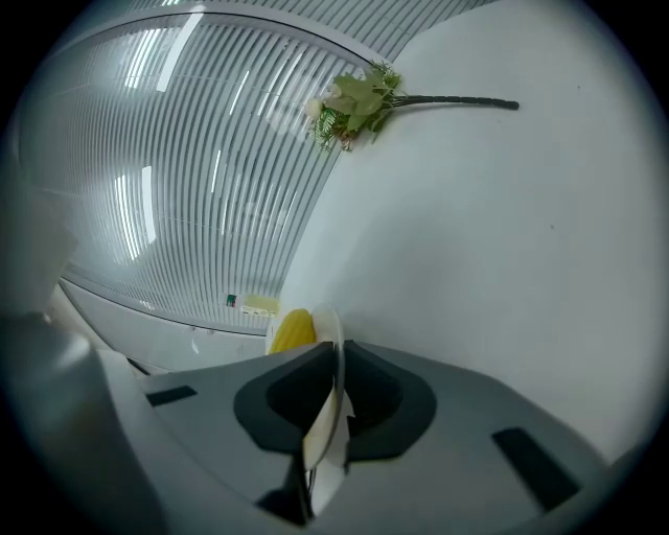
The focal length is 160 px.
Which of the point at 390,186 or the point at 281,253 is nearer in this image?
the point at 390,186

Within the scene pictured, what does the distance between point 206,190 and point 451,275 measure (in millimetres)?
507

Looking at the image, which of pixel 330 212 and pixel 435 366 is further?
pixel 330 212

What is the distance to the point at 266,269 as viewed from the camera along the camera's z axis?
1.694ft

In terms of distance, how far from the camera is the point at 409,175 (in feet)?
0.422

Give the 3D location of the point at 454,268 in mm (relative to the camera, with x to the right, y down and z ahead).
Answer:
(71, 2, 83)

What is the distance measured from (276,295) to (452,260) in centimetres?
62.0

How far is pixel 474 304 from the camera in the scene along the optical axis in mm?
68

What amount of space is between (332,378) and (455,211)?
143 mm

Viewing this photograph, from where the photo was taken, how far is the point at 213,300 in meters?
0.544

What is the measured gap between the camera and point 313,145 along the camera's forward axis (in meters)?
0.323

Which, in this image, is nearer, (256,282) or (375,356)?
(375,356)

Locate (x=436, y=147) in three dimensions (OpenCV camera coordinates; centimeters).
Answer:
(8.5, -10.0, 10.3)

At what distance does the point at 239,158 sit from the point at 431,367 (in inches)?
18.55

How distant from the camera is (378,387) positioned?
6.8 centimetres

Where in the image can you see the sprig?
(355, 98)

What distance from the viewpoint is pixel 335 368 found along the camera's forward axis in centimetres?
9.9

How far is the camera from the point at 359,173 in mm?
217
